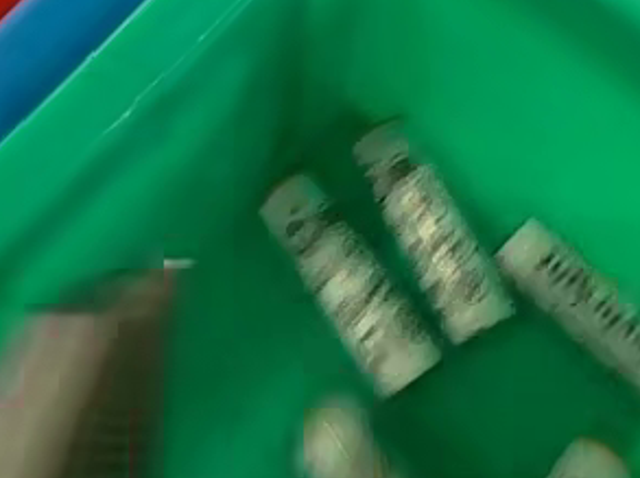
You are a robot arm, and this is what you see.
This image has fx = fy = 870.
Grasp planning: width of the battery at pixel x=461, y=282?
A grasp on the battery at pixel x=461, y=282 requires a jaw opening of about 1.4 centimetres.
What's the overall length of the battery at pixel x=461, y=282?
A ruler laid along the battery at pixel x=461, y=282 would read about 5.1 centimetres.
